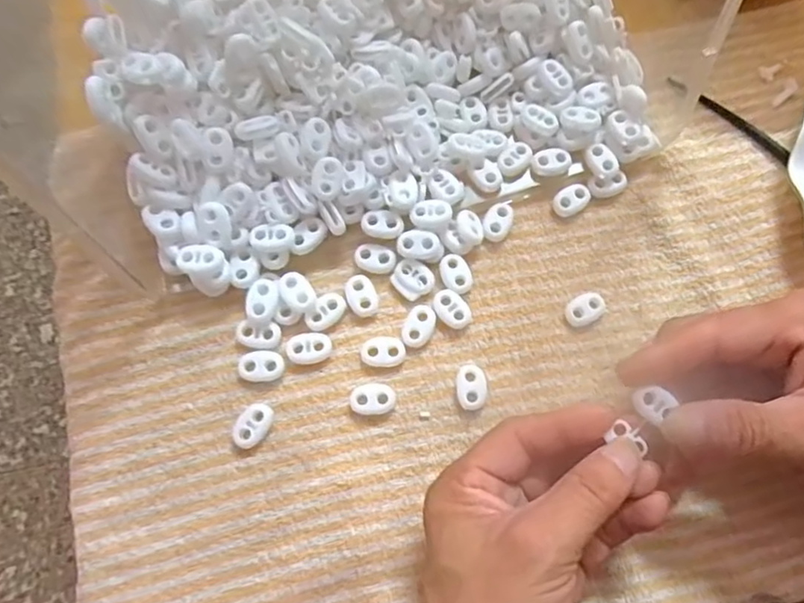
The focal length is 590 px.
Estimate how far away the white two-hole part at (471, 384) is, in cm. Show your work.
Edge pixels: (471, 363), (471, 411)
True size ~ 2.4 cm
Size in pixels = 411 - 363 = 48 px
Distance = focal length * true size / size in pixels = 590 * 2.4 / 48 = 29.5 cm
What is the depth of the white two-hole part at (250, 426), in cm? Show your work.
Edge pixels: (253, 404), (252, 448)
True size ~ 2.2 cm
Size in pixels = sqrt((253 - 252)**2 + (448 - 404)**2) = 44 px
Distance = focal length * true size / size in pixels = 590 * 2.2 / 44 = 29.5 cm
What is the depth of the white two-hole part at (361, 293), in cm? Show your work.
Edge pixels: (362, 274), (362, 317)
True size ~ 2.3 cm
Size in pixels = 317 - 274 = 43 px
Distance = focal length * true size / size in pixels = 590 * 2.3 / 43 = 31.6 cm
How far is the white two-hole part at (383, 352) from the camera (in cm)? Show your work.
Edge pixels: (360, 352), (406, 352)
True size ~ 2.4 cm
Size in pixels = 406 - 360 = 46 px
Distance = focal length * true size / size in pixels = 590 * 2.4 / 46 = 30.8 cm
